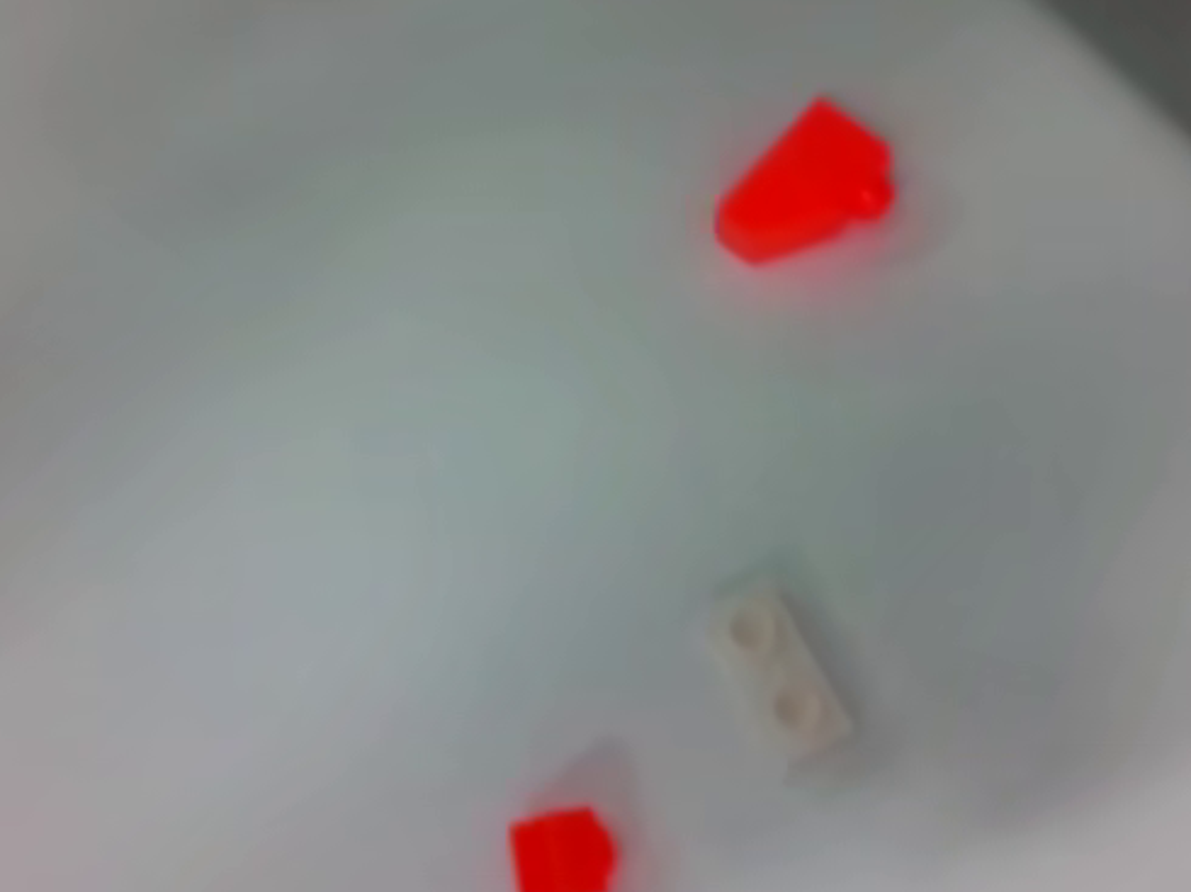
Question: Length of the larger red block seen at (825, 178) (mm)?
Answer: 35 mm, roughly.

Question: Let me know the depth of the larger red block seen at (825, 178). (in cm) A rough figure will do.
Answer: Roughly 29 cm.

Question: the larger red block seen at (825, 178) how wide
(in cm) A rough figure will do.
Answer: 2 cm, roughly.

